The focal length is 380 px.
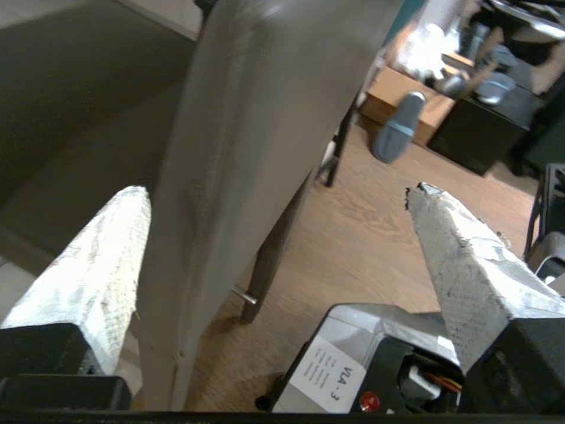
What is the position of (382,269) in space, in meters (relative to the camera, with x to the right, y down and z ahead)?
(0.295, 0.172, 1.166)

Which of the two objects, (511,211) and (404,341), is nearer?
(404,341)

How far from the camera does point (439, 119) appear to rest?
60.75 inches

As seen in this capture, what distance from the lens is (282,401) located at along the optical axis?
574mm

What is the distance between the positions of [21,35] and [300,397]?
0.64 m

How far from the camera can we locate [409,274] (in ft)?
3.89

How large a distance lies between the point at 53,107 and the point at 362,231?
102.0 cm

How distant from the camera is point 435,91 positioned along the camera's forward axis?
1.61 m

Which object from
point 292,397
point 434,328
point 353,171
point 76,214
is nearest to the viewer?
point 76,214

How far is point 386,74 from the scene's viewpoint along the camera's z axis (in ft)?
5.29

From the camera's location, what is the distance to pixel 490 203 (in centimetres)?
153.4

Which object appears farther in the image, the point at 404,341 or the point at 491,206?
the point at 491,206

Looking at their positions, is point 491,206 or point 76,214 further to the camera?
point 491,206

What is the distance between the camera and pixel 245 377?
0.81 meters

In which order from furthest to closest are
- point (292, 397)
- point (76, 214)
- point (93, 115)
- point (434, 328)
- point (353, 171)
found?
point (353, 171) → point (434, 328) → point (292, 397) → point (93, 115) → point (76, 214)

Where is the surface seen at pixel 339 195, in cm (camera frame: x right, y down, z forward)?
(19.4, -5.8, 135.2)

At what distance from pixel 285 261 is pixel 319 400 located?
51.9 centimetres

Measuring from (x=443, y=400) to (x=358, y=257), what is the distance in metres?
0.52

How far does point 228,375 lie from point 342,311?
297mm

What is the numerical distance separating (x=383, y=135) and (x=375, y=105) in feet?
0.47

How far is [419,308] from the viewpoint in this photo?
1.10 meters

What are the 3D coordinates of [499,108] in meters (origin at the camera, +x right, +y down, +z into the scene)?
(0.801, -0.384, 1.492)

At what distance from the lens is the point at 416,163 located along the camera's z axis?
1653 mm
